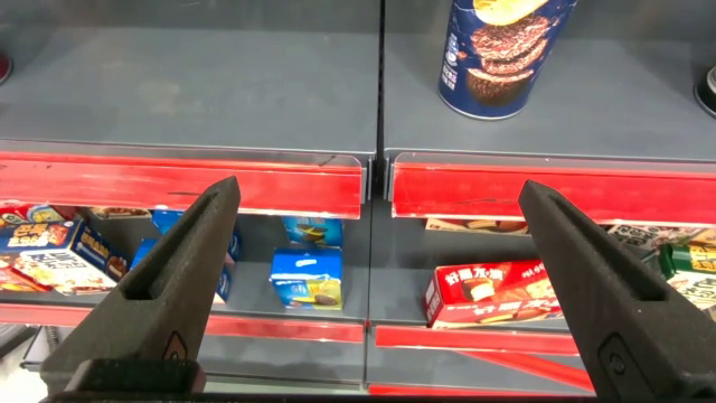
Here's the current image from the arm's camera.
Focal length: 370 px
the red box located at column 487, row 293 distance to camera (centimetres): 50.0
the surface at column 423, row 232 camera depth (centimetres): 66.5
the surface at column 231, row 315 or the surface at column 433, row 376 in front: surface at column 231, row 315
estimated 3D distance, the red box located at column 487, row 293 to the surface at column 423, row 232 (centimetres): 18.8
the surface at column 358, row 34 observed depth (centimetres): 32.5
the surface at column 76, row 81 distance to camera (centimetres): 29.9
